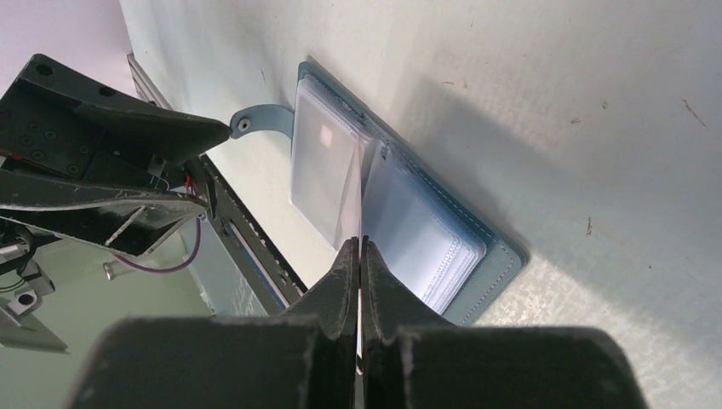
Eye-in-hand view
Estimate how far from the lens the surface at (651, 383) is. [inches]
That's 4.5 in.

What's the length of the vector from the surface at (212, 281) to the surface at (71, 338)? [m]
It's about 0.623 m.

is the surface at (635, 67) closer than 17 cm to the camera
Yep

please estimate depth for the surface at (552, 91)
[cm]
Somewhere near 11.0 cm.

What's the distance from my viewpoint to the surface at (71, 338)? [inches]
Its depth is about 39.9 in.

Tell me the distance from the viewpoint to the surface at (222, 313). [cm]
76.5 cm.

